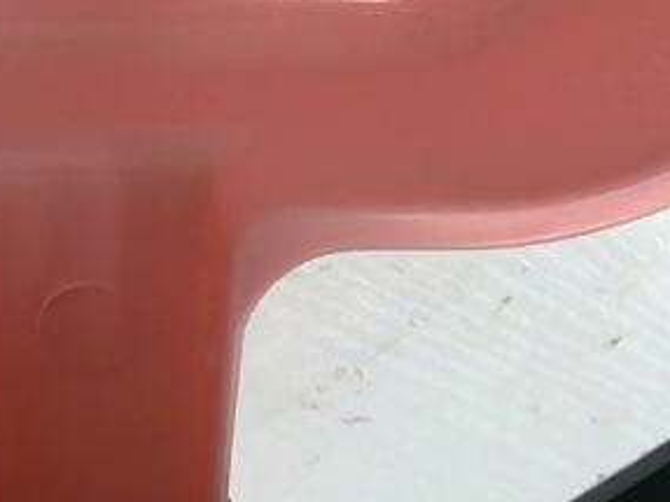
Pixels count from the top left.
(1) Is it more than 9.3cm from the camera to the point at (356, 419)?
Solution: yes
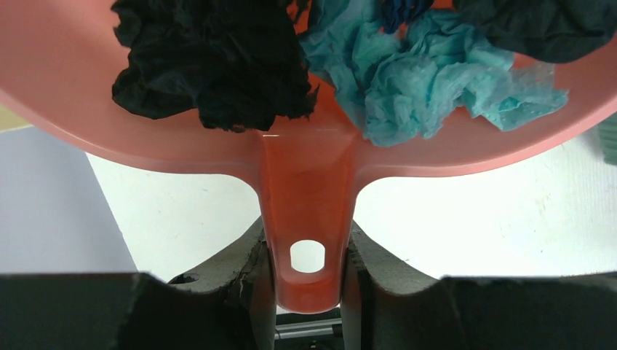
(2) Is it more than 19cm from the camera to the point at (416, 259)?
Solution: yes
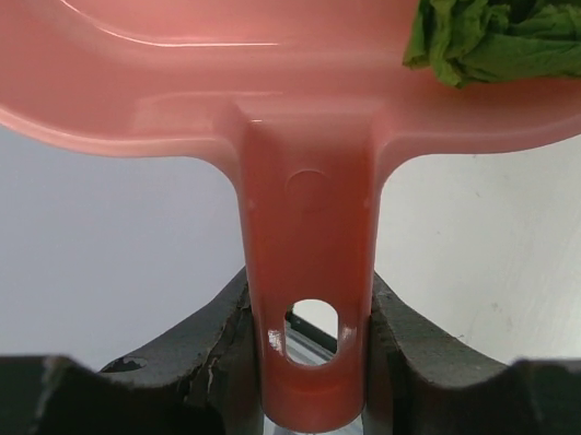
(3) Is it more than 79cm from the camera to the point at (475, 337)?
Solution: no
